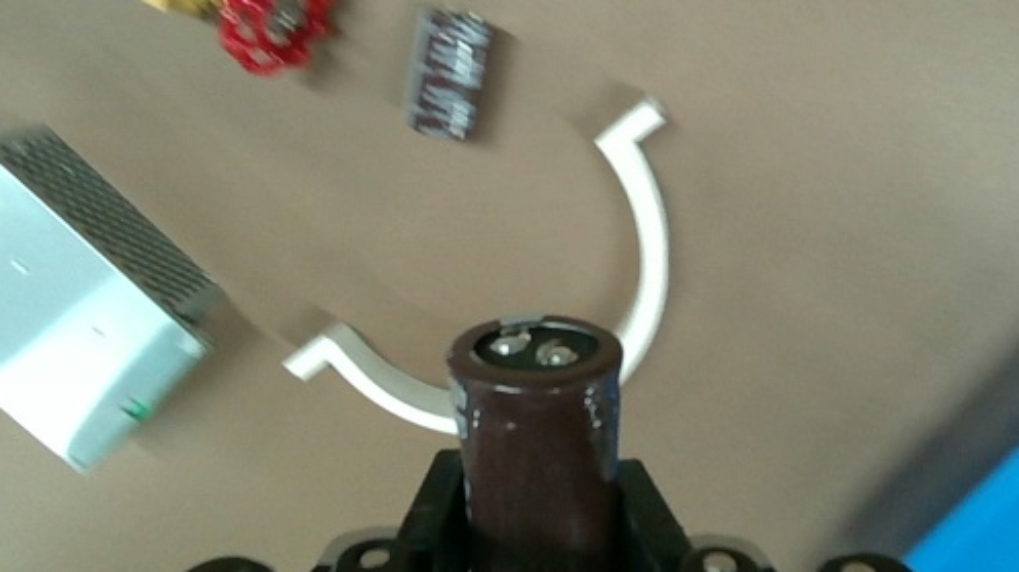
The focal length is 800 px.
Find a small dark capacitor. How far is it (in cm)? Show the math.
Location: (454, 74)
Edges: (432, 136), (460, 12)
Apparent size = √((460 - 432)² + (136 - 12)²) = 127 px
Real size ≈ 4.9 cm
Distance from the camera = focal length · real size / apparent size = 800 · 4.9 / 127 = 30.9 cm
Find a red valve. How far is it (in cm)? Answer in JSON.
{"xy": [269, 11], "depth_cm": 29.1}
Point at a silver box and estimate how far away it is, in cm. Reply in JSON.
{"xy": [54, 296], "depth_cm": 33.4}
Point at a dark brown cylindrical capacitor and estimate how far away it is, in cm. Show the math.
Location: (538, 474)
Edges: (466, 509), (620, 509)
Apparent size = 620 - 466 = 154 px
Real size ≈ 2.6 cm
Distance from the camera = focal length · real size / apparent size = 800 · 2.6 / 154 = 13.5 cm
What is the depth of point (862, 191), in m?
0.331
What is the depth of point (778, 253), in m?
0.342
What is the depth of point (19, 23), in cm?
34.2
